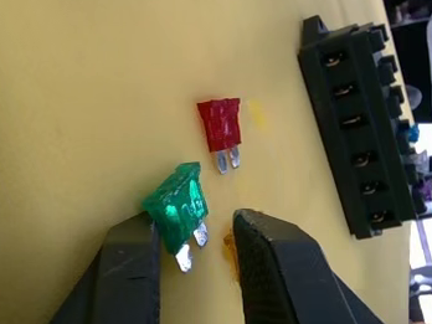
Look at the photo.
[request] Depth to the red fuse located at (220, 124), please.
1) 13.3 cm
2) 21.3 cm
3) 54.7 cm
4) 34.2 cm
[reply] 1)
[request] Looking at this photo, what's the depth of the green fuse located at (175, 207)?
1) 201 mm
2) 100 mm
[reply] 2)
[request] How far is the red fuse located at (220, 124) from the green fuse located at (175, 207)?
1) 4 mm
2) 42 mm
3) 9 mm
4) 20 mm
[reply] 2)
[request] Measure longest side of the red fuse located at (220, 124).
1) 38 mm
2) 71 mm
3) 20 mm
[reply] 3)
